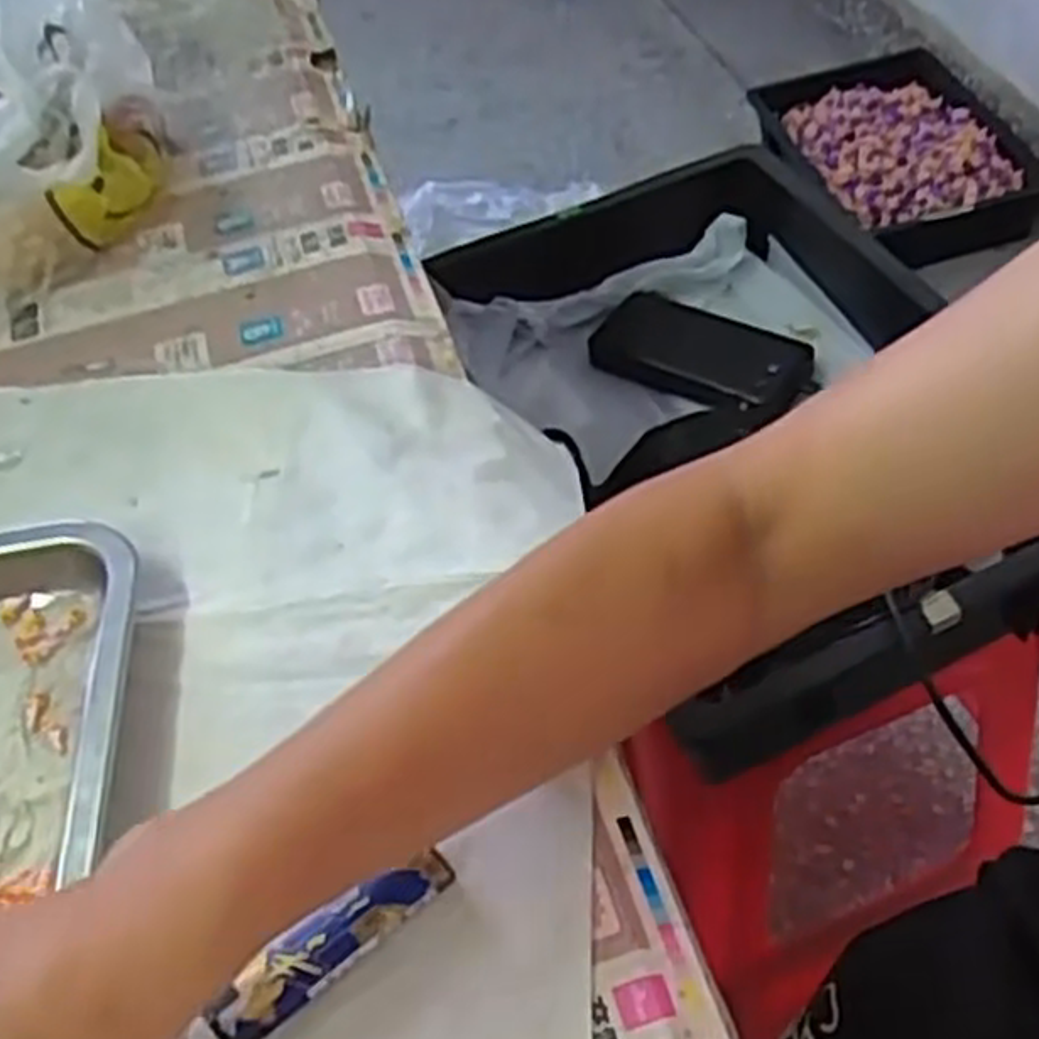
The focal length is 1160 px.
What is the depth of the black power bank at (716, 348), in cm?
84.3
